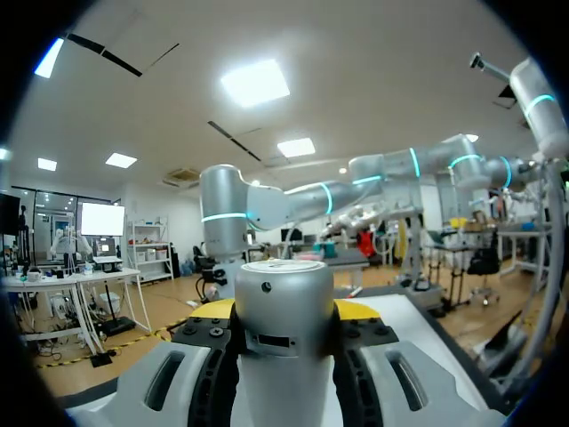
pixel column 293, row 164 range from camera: 4.11m
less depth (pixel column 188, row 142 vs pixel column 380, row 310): Pixel column 380, row 310
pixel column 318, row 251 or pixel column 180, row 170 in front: Pixel column 318, row 251
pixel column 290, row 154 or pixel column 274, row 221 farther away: Pixel column 290, row 154
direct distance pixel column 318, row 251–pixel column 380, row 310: 1.50m
